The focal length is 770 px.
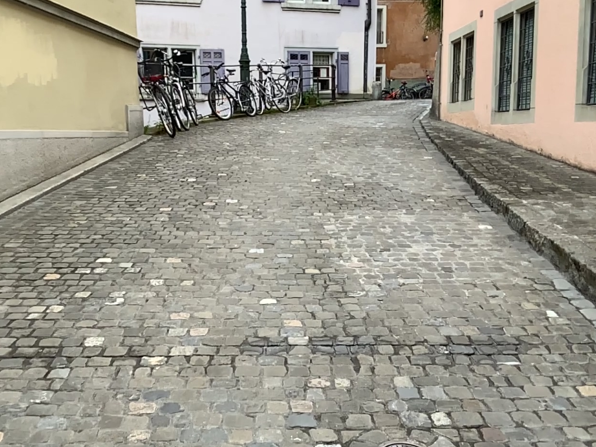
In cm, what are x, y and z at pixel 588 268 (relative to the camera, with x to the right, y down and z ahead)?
(152, 24, 408)

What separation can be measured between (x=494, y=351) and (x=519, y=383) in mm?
310

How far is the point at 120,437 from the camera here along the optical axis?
2573mm

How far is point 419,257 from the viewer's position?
4722 millimetres

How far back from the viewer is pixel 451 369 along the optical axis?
10.3 ft

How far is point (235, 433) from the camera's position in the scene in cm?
261

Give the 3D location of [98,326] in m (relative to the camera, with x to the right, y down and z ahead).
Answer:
(-0.93, 0.48, 3.53)

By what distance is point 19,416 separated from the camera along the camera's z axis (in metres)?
2.70

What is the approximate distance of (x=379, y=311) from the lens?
379 cm

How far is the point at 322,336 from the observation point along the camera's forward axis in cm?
347

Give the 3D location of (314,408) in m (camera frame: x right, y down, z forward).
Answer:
(0.06, 0.68, 2.80)

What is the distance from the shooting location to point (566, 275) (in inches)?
169

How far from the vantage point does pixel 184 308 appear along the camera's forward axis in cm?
378
